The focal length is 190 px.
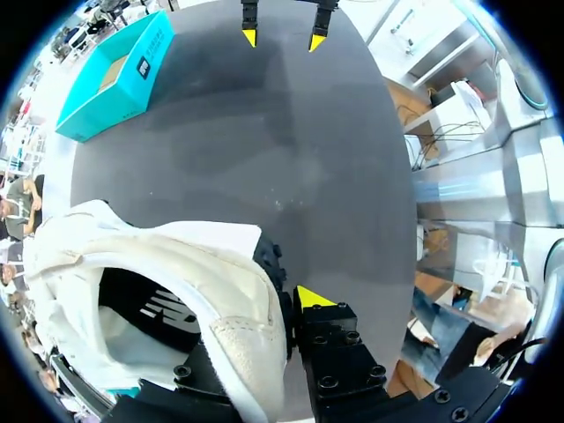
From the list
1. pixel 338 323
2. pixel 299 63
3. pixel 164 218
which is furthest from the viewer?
pixel 299 63

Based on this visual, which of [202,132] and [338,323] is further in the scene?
[202,132]

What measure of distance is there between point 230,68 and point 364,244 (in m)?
0.512

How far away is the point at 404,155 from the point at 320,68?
30.6 centimetres

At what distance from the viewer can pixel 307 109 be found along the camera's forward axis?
1.151 feet

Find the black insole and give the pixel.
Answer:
(150, 304)

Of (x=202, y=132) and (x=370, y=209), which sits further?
(x=370, y=209)

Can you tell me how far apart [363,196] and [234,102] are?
13.25 inches

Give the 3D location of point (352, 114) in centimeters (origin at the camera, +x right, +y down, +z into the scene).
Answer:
(16.7, -23.5, 36.1)

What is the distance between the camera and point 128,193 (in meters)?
0.311

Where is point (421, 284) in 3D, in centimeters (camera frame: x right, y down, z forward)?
(124.8, 60.4, 121.7)

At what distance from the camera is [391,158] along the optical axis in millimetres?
370

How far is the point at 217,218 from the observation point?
1.089ft

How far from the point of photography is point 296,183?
0.347 metres

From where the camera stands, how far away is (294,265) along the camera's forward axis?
0.345 meters

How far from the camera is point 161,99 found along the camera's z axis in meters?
0.318

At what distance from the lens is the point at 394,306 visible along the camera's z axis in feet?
1.211

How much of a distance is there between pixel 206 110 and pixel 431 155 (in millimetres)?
1263
